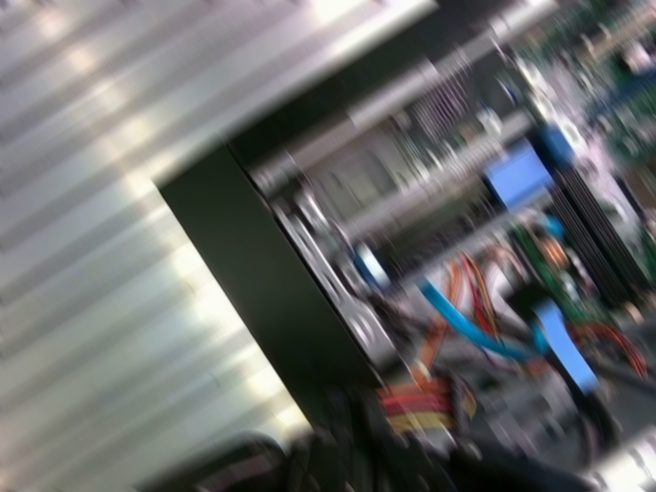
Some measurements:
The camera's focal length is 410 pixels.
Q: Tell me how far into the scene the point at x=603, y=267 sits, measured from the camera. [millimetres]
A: 324mm
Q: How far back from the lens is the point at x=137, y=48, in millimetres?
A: 347mm
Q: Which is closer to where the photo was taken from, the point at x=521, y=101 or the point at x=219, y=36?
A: the point at x=521, y=101
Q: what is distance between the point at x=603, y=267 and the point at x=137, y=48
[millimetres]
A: 431mm
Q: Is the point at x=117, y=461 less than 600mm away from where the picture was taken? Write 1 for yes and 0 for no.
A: 1
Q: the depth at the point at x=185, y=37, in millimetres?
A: 348mm
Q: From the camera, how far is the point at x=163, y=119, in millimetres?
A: 349mm
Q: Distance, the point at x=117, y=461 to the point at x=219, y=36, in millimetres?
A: 377mm
